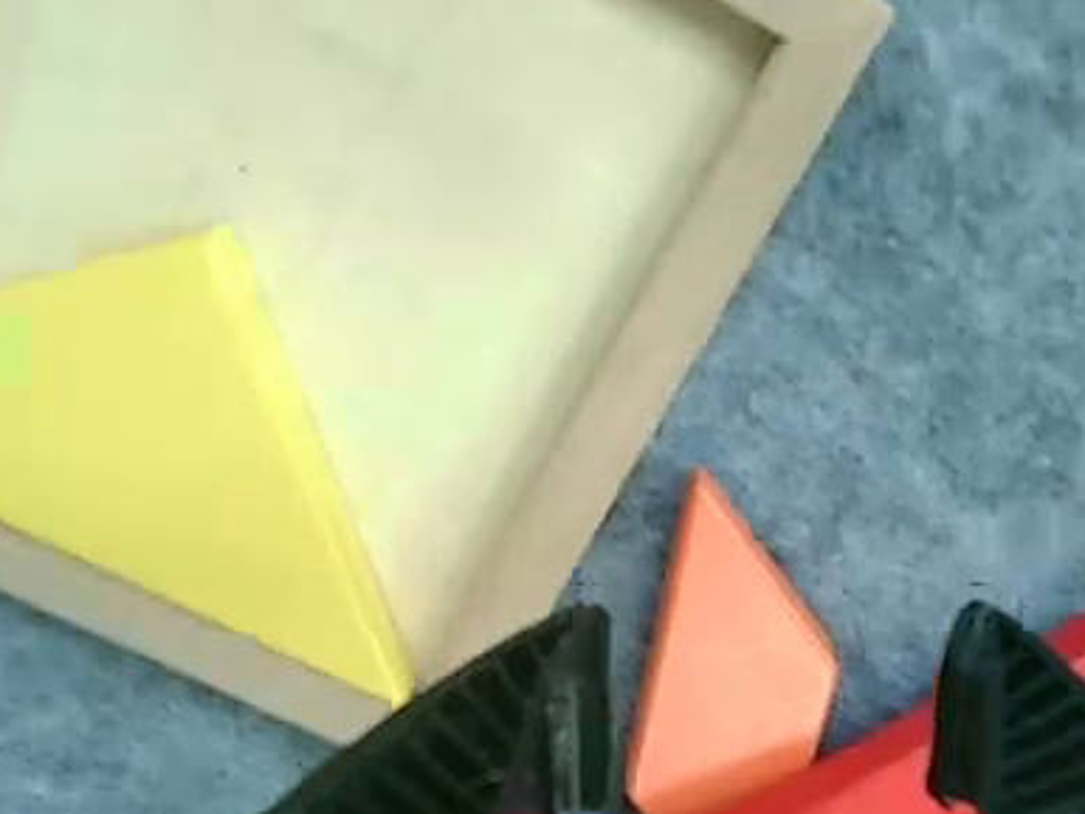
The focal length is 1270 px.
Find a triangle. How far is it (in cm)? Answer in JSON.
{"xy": [108, 407], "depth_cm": 15.9}
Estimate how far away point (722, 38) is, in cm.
14.9
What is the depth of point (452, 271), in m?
0.160
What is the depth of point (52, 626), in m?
0.178
